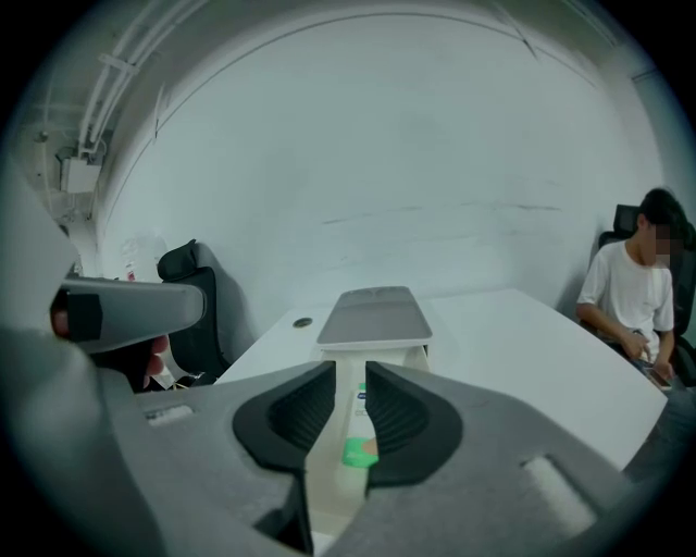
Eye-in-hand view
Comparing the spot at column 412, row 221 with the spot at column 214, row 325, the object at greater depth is the spot at column 214, row 325.
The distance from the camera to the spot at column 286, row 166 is fifty-one centimetres.
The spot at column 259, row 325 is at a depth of seventy-two centimetres.
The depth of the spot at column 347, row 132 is forty-five centimetres.
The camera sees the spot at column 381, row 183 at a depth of forty-nine centimetres.
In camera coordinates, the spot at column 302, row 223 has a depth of fifty-six centimetres.
